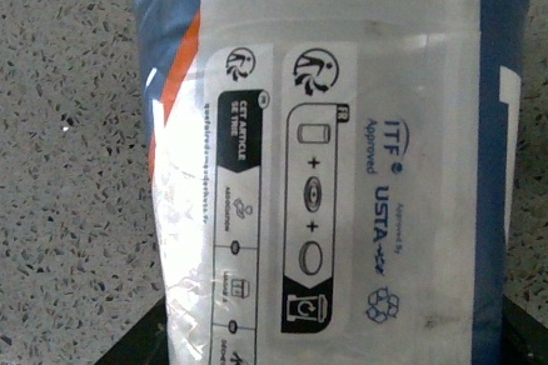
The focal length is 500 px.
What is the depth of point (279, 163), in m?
0.066
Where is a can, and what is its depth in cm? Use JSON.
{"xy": [330, 30], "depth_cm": 6.6}
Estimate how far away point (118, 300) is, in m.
0.148
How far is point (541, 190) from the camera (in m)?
0.127
